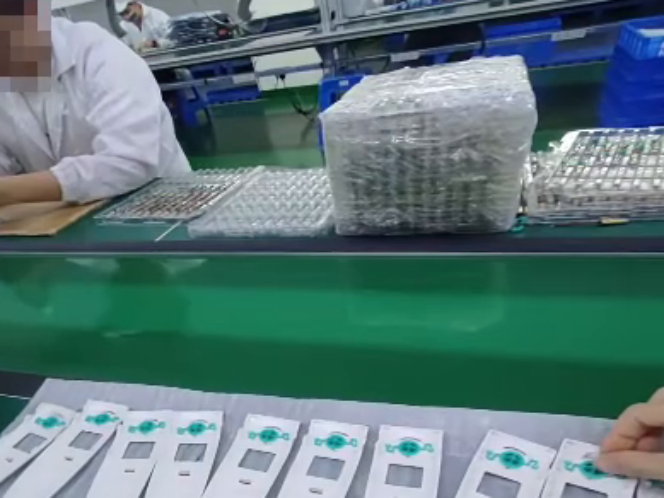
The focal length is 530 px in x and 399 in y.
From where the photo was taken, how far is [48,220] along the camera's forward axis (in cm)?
97.9

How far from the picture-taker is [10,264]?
3.470 feet

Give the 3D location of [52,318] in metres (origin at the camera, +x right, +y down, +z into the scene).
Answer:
(-0.659, 0.206, 1.180)

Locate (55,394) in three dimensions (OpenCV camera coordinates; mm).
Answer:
(-252, 170, 434)

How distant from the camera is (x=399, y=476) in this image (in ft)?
1.060

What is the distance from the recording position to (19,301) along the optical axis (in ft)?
3.604

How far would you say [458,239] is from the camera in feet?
2.339

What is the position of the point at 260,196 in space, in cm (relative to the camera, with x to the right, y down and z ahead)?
(-11.6, -10.3, 88.9)

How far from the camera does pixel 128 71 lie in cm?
105.0

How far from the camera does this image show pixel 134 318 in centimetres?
137.6

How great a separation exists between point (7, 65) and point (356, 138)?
0.701m

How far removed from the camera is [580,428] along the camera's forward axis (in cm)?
34.1

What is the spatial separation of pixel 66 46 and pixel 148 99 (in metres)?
0.163

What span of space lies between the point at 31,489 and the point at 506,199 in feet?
1.985

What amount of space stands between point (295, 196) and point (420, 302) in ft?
0.942

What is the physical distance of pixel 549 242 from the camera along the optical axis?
2.229 ft
